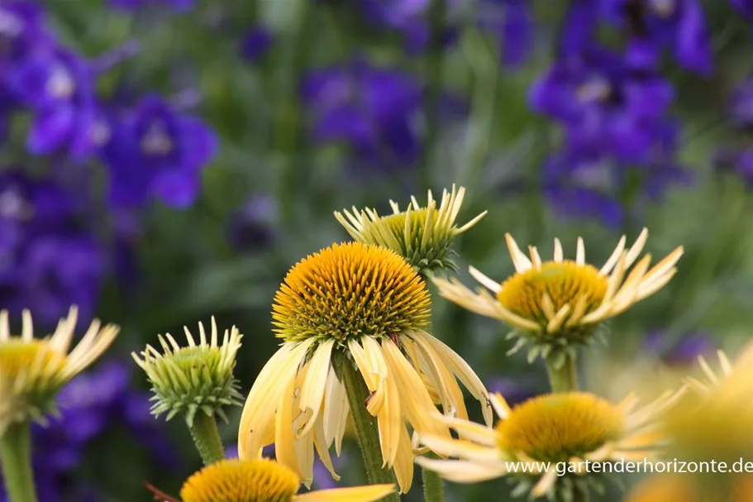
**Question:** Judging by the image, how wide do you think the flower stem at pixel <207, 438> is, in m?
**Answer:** 0.006 m

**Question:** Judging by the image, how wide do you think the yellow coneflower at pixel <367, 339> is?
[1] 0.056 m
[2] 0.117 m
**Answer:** 1

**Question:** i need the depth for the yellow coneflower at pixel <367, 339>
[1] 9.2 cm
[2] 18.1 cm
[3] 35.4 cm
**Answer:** 3

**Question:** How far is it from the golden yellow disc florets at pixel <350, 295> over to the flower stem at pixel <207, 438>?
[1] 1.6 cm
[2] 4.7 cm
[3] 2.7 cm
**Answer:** 2

